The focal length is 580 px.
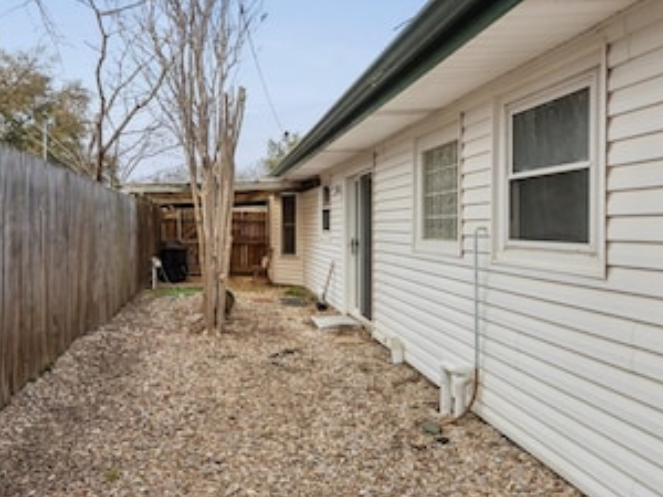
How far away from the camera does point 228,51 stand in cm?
719

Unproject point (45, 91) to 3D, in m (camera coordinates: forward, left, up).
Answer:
(17.29, 9.38, 5.14)

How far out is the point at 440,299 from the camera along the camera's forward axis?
5451 mm

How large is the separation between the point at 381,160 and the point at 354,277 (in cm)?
212

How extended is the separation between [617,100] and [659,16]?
429 mm

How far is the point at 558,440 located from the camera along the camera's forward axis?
3627 mm

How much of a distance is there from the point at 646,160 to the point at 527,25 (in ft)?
2.96

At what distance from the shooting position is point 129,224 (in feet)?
30.9

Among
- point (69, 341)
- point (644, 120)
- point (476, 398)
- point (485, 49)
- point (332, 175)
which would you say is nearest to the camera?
point (644, 120)

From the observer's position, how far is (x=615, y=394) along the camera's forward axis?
125 inches

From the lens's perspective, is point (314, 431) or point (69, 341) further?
point (69, 341)

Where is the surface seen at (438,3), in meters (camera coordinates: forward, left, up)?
(3.24, -0.53, 1.32)

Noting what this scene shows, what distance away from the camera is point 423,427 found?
427 centimetres

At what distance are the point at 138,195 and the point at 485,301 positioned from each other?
8.23 meters

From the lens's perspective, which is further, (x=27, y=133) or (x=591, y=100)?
(x=27, y=133)

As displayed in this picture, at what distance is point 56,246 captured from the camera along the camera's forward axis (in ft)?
16.8

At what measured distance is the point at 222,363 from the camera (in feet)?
18.8

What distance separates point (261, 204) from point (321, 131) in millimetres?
8766

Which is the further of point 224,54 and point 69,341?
point 224,54

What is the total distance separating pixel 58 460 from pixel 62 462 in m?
0.04

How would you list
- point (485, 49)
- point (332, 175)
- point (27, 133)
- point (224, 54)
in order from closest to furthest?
point (485, 49) < point (224, 54) < point (332, 175) < point (27, 133)

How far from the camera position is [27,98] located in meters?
16.8

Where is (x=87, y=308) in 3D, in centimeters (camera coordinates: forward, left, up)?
(643, 293, -71)
